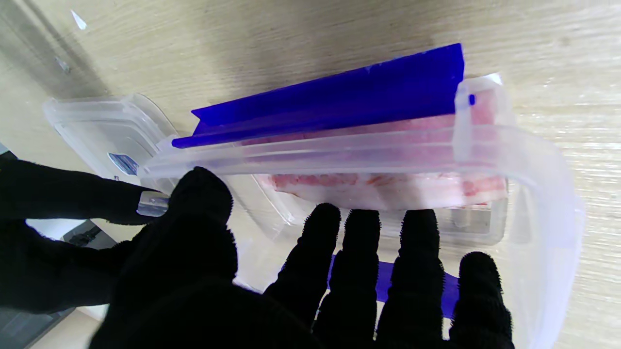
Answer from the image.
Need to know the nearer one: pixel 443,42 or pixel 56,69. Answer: Pixel 443,42.
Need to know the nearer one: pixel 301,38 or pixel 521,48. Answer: Pixel 521,48.
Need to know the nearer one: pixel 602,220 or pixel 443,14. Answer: Pixel 443,14.
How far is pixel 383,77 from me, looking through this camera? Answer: 0.110 metres.
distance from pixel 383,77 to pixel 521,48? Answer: 0.050 metres.
